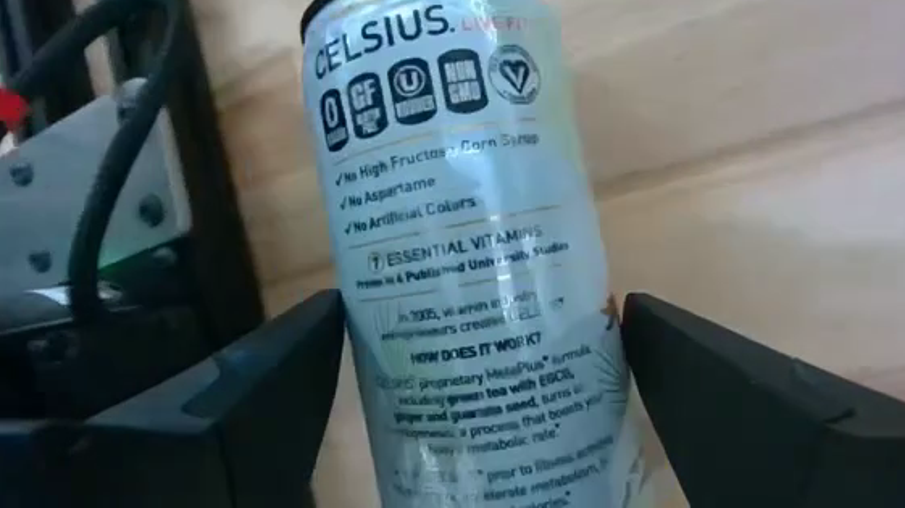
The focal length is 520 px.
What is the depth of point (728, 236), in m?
0.123
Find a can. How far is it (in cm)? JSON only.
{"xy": [467, 231], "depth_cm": 8.6}
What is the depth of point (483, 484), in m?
0.084
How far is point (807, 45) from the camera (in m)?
0.116
